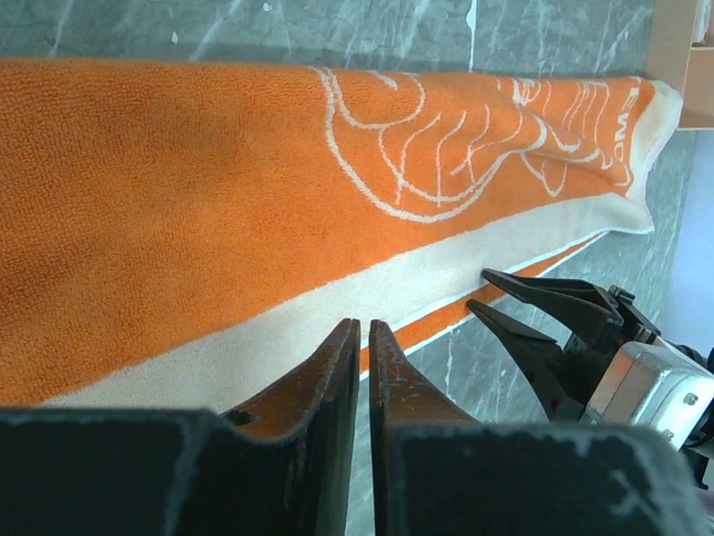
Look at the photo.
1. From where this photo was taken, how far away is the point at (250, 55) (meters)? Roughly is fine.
roughly 0.22 meters
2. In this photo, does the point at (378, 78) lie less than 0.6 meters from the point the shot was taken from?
yes
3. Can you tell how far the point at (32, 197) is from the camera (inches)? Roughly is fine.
roughly 7 inches
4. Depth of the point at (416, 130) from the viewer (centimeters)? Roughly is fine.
roughly 27 centimeters
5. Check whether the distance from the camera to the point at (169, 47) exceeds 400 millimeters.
no
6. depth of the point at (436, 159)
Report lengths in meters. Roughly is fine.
roughly 0.30 meters
